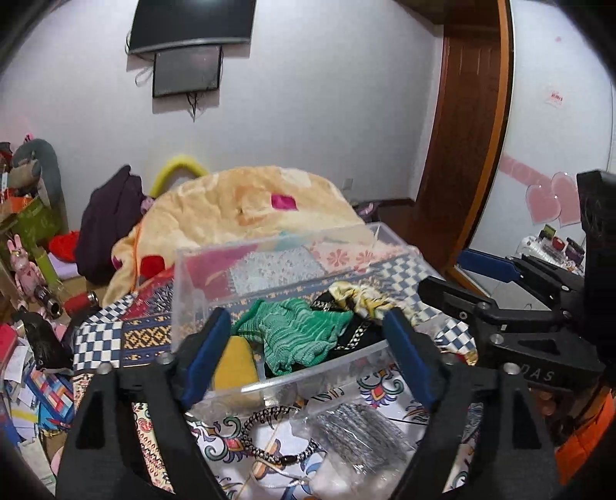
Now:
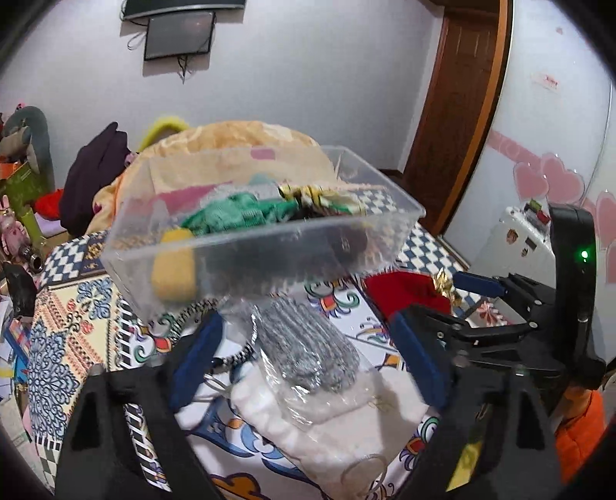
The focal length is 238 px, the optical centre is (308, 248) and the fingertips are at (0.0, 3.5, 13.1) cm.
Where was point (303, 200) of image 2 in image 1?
[357, 312]
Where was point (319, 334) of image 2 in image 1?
[379, 433]
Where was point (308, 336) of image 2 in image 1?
[373, 438]
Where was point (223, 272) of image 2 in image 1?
[290, 390]
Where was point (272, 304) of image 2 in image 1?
[338, 413]
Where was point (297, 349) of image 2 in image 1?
[365, 451]
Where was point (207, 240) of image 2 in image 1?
[282, 379]
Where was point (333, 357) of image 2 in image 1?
[391, 449]
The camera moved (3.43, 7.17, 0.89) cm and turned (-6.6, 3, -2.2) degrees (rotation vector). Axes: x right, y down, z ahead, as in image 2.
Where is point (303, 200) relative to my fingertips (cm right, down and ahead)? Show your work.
Same point in image 1: (357, 312)
Lens distortion: small
Without the rotation = (357, 312) rotated by (6.6, -3, 2.2) degrees = (341, 284)
Shift in y = 284 - 200 = 84 px
Pixels from centre = 284 - 248 = 36 px
Depth = (focal length * move down - pixels from centre * move ahead) / shift = (238 * 7.17 - 36 * 0.89) / 84 = (1706.46 - 32.04) / 84 = 1674.42 / 84 = 19.9 cm
Right of the camera = (x - centre x) * depth / focal length = (303 - 308) * 19.9 / 238 = -0.4 cm
Down from the camera = (y - centre y) * depth / focal length = (200 - 248) * 19.9 / 238 = -4.0 cm
Offset = (right, down, depth) - fingertips = (-0.4, -4.0, 19.9) - (0.0, 3.5, 13.1) = (-0.4, -7.5, 6.8) cm
Between the fingers? no
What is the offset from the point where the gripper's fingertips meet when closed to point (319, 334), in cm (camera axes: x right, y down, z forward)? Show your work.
Same point in image 1: (379, 433)
Lens distortion: too large to triangulate
Estimated depth: about 13.9 cm
Right of the camera: about 0.7 cm
Down from the camera: about 5.3 cm
Offset = (right, down, depth) - fingertips = (0.7, 5.3, 13.9) - (0.0, 3.5, 13.1) = (0.7, 1.8, 0.8) cm
Between the fingers? no
